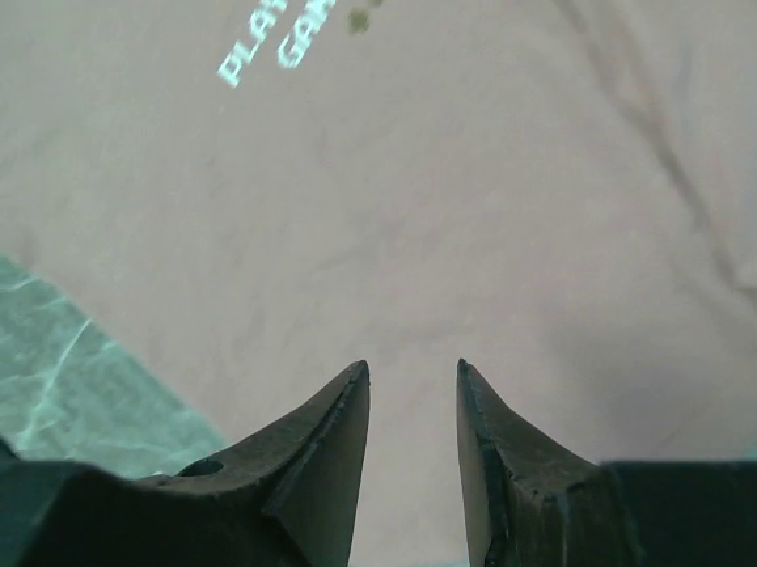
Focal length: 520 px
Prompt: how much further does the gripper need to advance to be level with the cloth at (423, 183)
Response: approximately 12.9 centimeters

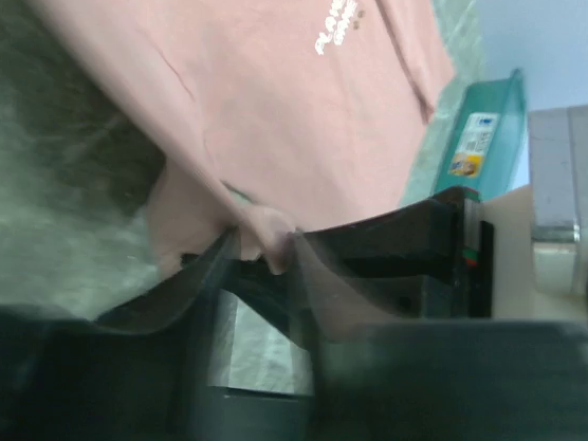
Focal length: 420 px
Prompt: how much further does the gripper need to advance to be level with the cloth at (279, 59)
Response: approximately 23.2 centimeters

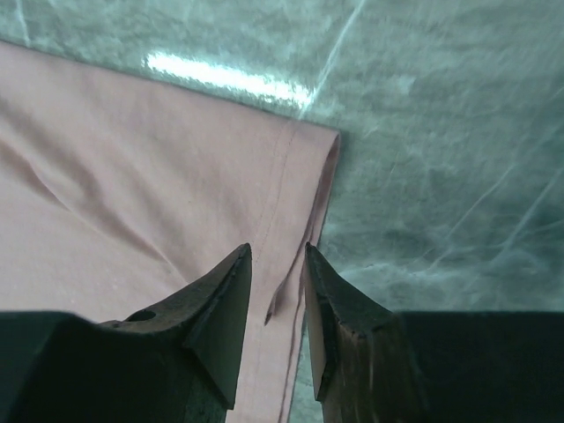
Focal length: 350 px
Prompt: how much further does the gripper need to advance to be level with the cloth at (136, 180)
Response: approximately 6.6 centimeters

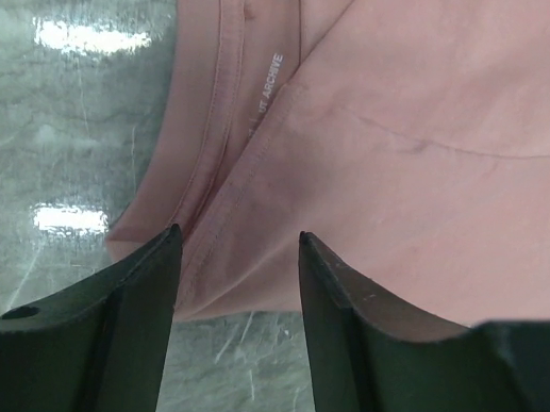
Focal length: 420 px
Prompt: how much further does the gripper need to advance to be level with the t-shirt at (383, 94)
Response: approximately 6.9 centimeters

